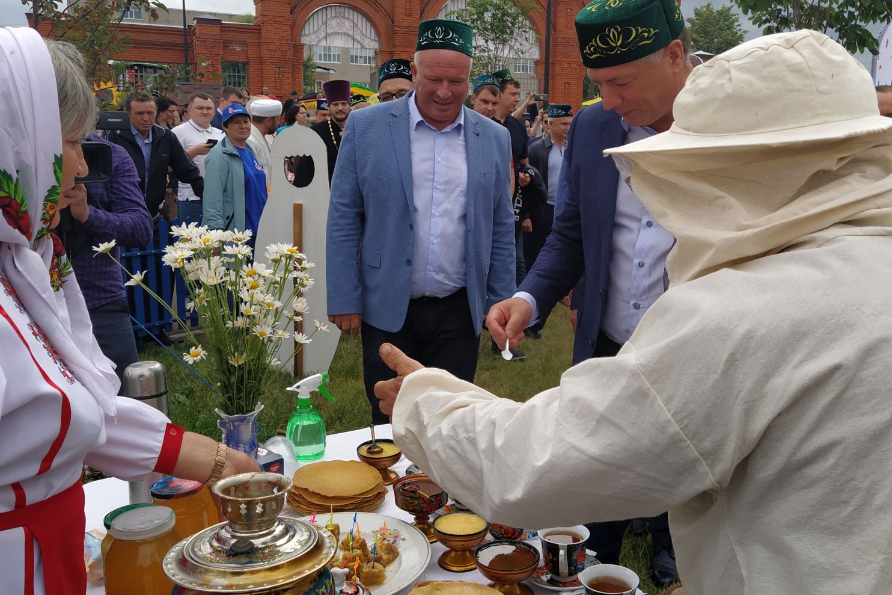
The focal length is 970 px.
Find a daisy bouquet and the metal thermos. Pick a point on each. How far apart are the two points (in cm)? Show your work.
Daisy bouquet: pixel (235, 308), depth ≈ 158.8 cm
Metal thermos: pixel (152, 396), depth ≈ 155.9 cm
Gap across the image ≈ 18.7 cm
Depth gap = 158.8 − 155.9 = 2.9 cm
Straight-line distance = √(gap across the image² + depth gap²) = √(18.7² + 2.9²) = 18.9 cm
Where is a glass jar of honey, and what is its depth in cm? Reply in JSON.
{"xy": [139, 585], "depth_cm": 120.8}
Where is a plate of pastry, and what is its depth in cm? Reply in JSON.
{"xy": [378, 549], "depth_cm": 143.8}
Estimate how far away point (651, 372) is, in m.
0.986
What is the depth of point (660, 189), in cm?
112.6
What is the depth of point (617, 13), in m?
1.864
